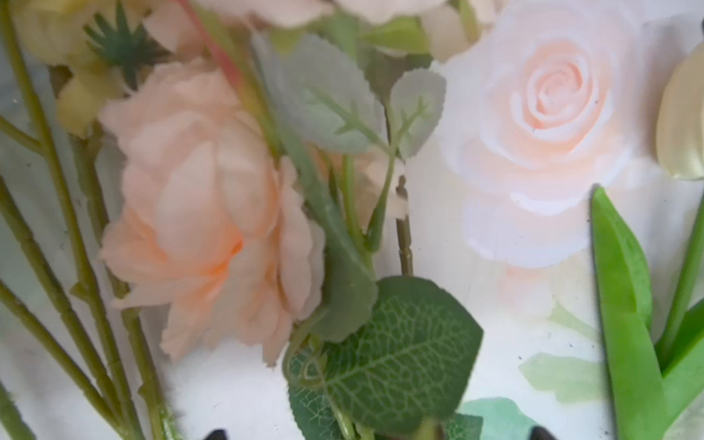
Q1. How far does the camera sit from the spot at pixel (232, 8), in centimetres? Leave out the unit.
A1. 6.8

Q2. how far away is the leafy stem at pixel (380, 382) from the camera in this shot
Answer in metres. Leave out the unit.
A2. 0.074

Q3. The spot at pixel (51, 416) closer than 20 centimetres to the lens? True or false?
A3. true

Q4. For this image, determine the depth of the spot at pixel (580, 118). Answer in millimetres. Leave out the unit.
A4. 135

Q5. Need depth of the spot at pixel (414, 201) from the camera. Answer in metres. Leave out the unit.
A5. 0.133

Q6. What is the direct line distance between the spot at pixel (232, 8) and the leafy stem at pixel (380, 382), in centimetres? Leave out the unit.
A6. 7.1

